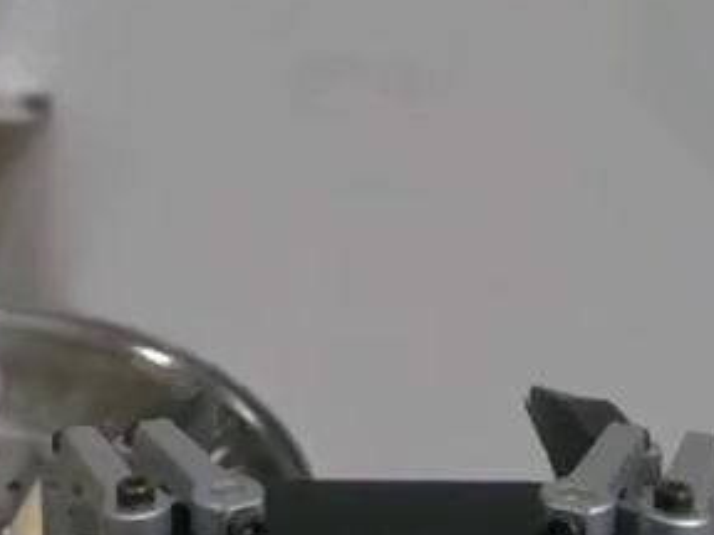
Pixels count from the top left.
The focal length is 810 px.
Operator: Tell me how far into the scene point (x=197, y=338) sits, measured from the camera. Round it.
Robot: ~75 cm
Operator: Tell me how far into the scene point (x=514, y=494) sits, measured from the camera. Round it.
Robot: ~17 cm
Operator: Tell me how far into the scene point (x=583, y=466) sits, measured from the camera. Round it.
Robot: ~17 cm
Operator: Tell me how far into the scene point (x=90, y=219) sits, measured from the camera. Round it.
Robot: ~88 cm
